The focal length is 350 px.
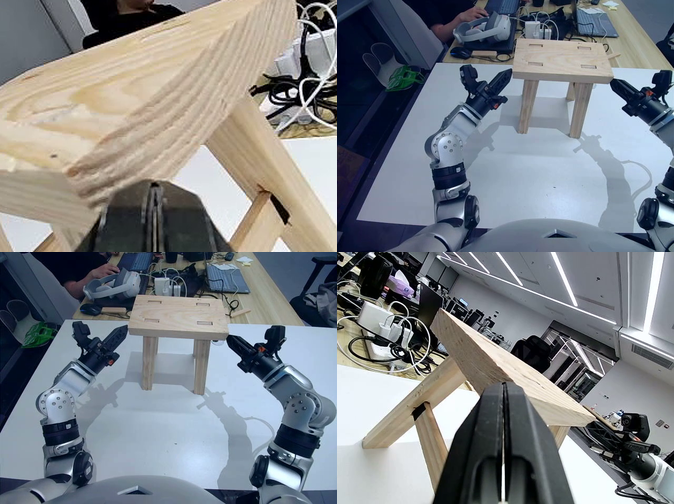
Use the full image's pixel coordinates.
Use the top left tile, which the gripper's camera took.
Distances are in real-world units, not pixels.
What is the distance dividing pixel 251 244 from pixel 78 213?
0.12 meters

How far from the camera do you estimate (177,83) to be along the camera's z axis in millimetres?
126

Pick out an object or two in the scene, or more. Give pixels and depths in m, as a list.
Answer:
- crossbar (260, 227): 0.195 m

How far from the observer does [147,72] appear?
0.14 metres

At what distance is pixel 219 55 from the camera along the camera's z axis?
14.8cm

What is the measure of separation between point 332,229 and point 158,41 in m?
0.17

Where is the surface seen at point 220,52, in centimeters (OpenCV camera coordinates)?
(2.1, -3.0, 14.9)

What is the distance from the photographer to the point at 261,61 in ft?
0.58

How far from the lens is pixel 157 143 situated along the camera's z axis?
0.12 m

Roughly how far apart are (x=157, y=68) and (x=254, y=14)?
5.9cm

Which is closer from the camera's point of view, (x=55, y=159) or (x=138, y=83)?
(x=55, y=159)

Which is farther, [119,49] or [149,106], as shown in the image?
[119,49]

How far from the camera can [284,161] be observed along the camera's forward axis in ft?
0.66

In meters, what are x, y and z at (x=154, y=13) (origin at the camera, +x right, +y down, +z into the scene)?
(-0.051, -0.397, 1.306)

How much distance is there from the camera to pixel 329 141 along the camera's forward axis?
0.44 m

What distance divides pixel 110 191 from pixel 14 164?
0.131 feet

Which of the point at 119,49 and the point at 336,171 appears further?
the point at 336,171

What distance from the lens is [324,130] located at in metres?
0.48
